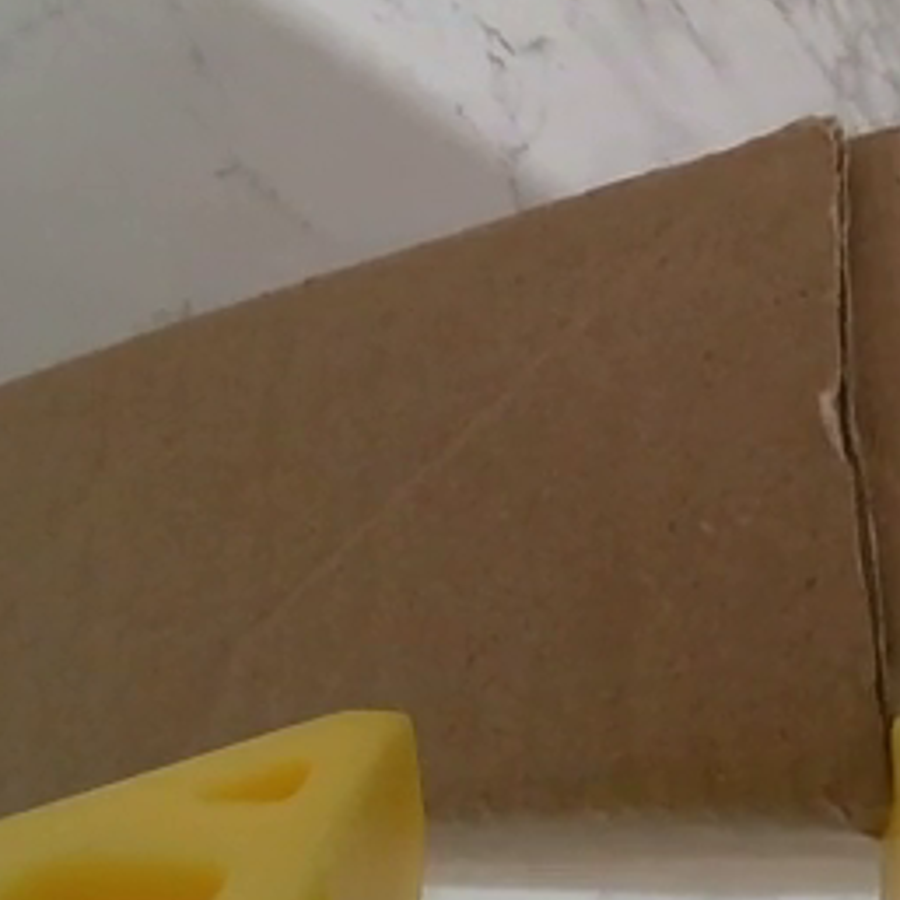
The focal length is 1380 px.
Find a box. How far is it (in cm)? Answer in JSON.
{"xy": [393, 537], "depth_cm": 11.6}
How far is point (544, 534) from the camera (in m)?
0.107
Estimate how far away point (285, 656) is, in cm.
11.9
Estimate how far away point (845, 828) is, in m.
0.090
